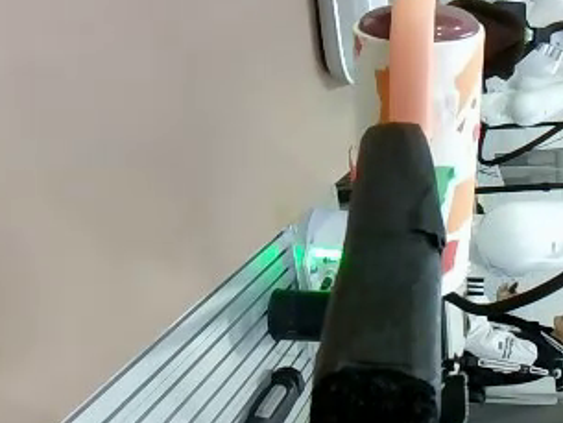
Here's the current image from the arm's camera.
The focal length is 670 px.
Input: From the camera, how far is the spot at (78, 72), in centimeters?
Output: 39.2 cm.
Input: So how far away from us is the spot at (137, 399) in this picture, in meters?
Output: 0.671 m.
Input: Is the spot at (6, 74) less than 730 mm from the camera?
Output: Yes.
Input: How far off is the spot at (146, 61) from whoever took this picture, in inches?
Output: 18.1 in.
